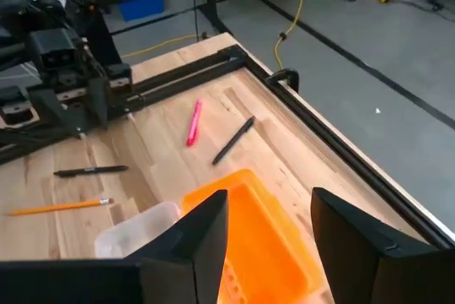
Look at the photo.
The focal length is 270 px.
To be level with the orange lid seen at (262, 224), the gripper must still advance 0.269 m.
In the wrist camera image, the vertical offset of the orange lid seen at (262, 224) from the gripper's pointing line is 0.202 m down.
